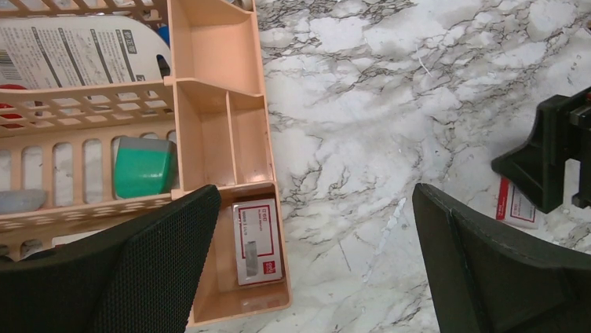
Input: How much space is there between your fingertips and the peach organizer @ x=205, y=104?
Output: 18.0 centimeters.
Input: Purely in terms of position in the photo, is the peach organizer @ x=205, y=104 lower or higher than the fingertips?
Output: Higher.
